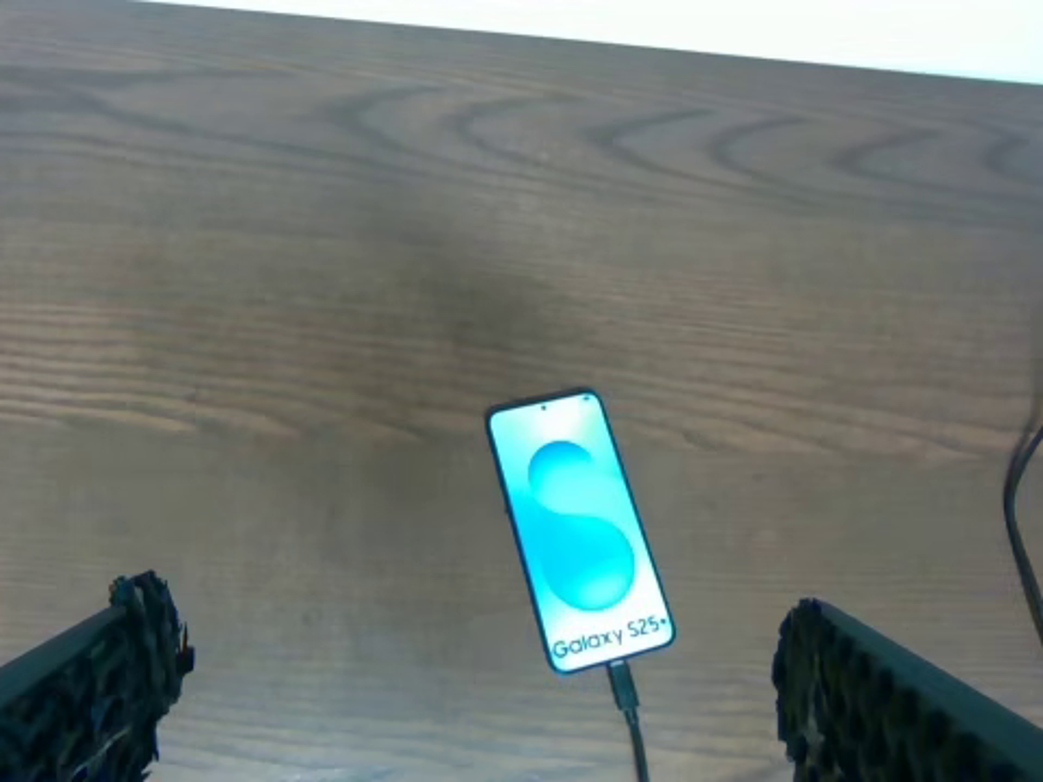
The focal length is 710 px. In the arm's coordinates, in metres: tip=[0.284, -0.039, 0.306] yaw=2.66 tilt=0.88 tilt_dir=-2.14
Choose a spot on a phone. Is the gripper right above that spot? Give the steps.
Phone: at (607, 622)
Going straight down, the gripper lands at: (407, 687)
Offset right in the image ≈ 0.110 m
Offset up in the image ≈ 0.035 m
Image right, in the arm's axes = (cos(yaw), sin(yaw)) = (cos(2.66), sin(2.66)) = (-0.886, 0.463)
Image up, in the arm's axes = (-sin(yaw), cos(yaw)) = (-0.463, -0.886)
Move = offset right × image right + offset up × image up = 0.110 × (-0.886, 0.463) + 0.035 × (-0.463, -0.886) = (-0.114, 0.020) m
Goal = tip + move = (0.284, -0.039) + (-0.114, 0.020) = (0.170, -0.019) m
Length of the move = √((-0.114)² + 0.020²) = 0.116 m
Lined up (within 0.02 m)? 0.116 ≥ 0.02, so no
